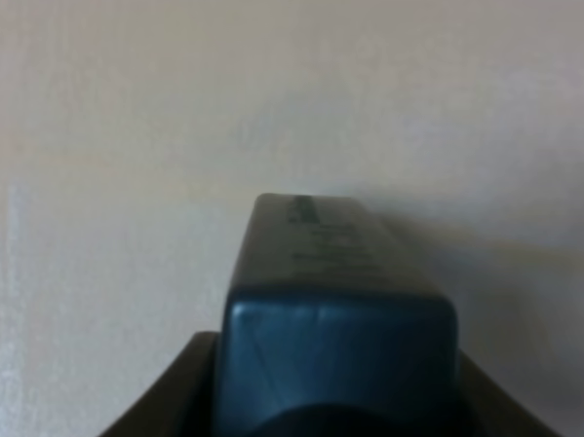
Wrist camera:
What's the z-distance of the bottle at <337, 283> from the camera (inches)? Roughly 3.3in
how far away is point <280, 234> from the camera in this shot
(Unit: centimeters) Roughly 12.0cm
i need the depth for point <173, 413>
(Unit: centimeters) Roughly 8.9cm
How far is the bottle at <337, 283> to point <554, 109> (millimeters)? Roughly 200mm
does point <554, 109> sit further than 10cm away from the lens Yes
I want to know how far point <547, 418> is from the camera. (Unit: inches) Roughly 10.8in
